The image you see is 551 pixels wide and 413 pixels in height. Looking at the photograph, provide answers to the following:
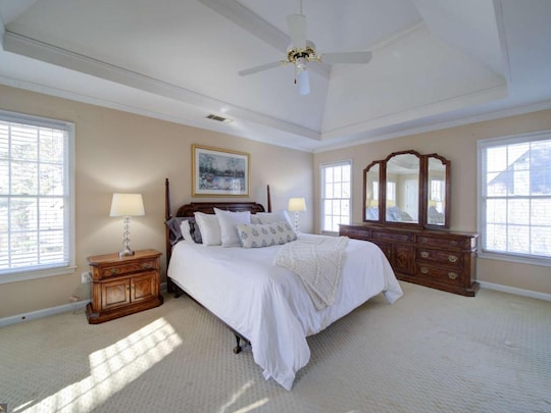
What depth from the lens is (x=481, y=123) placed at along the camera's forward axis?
3.82m

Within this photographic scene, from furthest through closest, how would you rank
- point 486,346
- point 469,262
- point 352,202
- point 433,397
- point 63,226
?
point 352,202
point 469,262
point 63,226
point 486,346
point 433,397

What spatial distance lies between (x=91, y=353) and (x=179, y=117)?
10.2 feet

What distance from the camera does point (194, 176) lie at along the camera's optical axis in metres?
3.96

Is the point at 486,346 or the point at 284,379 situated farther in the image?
the point at 486,346

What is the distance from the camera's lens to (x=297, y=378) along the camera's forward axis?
6.07 ft

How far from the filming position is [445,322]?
2.74 metres

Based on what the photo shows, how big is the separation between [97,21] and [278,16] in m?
1.81

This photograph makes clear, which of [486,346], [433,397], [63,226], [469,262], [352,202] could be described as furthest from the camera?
[352,202]

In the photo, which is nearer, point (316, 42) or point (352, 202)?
point (316, 42)

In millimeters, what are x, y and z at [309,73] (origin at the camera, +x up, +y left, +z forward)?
(1967, -497, 3669)

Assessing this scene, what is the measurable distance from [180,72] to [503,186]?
4.71 m

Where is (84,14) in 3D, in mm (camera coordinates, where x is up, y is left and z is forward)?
(1733, 1734, 2172)

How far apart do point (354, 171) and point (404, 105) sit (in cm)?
164

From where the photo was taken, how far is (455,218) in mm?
4060

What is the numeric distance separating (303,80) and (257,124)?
164 centimetres

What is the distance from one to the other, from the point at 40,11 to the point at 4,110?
116 centimetres

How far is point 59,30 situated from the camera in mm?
2195

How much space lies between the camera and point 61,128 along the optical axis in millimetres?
2810

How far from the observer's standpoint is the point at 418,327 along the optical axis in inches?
103

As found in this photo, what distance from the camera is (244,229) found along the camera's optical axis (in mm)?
3132

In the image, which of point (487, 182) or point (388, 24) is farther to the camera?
point (487, 182)

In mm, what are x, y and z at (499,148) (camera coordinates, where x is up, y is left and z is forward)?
(850, -3263, 3699)
